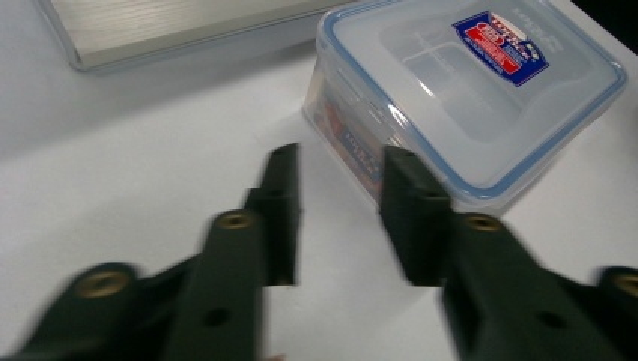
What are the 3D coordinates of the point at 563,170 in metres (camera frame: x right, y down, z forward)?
(0.198, -0.008, 0.263)

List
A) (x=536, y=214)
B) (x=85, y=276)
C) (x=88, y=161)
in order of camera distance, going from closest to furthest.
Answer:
(x=85, y=276) < (x=88, y=161) < (x=536, y=214)

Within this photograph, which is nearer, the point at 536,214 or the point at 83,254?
the point at 83,254

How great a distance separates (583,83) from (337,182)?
158mm

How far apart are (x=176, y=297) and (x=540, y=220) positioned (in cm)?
24.8

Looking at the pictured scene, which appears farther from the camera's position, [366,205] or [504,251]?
[366,205]

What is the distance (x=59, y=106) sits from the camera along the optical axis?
0.579 ft

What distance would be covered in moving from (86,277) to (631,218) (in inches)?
13.91

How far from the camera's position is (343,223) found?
0.620 ft

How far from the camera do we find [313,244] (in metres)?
0.18

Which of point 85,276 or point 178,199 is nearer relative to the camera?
point 85,276

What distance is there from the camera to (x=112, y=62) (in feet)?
0.64

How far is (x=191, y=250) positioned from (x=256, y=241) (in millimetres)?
103

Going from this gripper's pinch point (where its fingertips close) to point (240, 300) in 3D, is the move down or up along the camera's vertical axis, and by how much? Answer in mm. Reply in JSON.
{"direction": "down", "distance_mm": 19}

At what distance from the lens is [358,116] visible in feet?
0.54

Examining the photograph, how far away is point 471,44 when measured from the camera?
7.17 inches

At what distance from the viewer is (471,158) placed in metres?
0.15

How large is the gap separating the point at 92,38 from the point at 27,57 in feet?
0.12

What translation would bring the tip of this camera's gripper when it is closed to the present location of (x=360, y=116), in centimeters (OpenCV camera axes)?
(1.1, -3.4, 5.3)

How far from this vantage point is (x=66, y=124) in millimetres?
173

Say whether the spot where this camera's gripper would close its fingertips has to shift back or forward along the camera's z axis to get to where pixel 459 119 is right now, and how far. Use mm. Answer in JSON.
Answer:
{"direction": "forward", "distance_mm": 43}

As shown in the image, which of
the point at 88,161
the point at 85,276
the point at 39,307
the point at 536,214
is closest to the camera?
the point at 85,276

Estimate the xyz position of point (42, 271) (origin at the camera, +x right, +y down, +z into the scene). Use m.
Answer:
(-0.119, 0.039, 0.140)

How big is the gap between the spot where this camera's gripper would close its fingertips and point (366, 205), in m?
0.09

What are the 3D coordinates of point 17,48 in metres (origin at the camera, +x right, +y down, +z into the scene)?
(-0.174, -0.076, 0.187)

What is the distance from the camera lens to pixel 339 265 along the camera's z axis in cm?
17.7

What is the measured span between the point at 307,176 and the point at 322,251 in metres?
0.05
